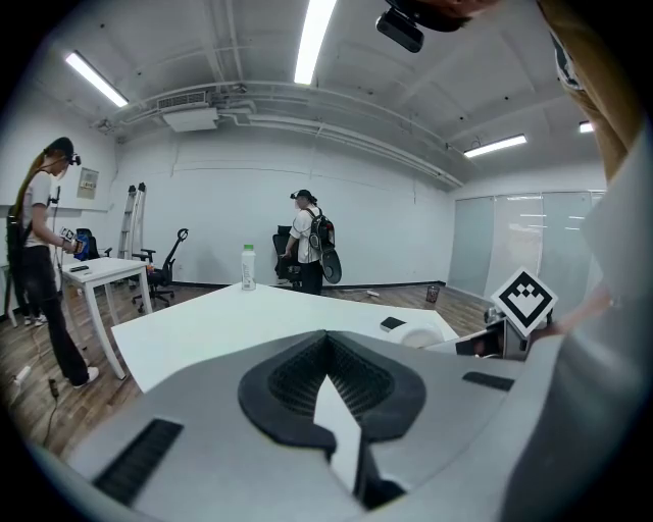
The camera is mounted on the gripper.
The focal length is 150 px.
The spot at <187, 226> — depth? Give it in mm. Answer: 2123
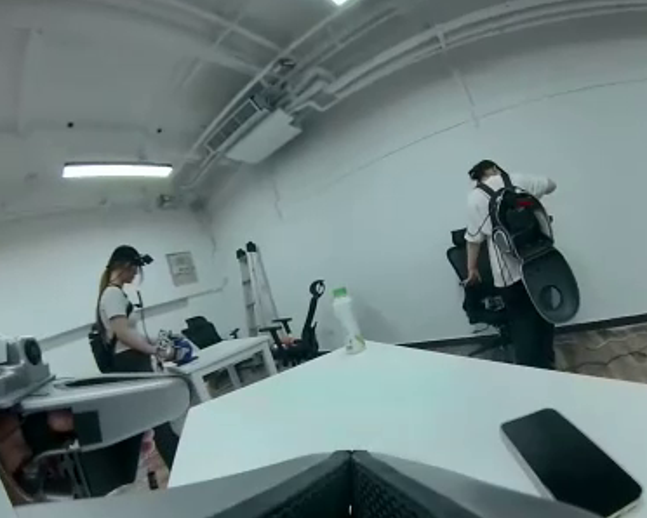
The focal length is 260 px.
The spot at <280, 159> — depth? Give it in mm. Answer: 3618
